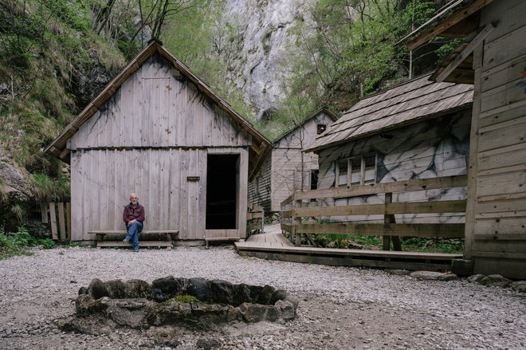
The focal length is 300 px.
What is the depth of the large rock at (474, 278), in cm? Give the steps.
Endpoints: (466, 278), (484, 277)
Physical size: about 26.9 cm
Size in the image = sqrt((484 - 466)^2 + (278 - 277)^2) = 18 px
Distance = focal length * physical size / size in the image = 300 * 26.9 / 18 = 448.3 cm
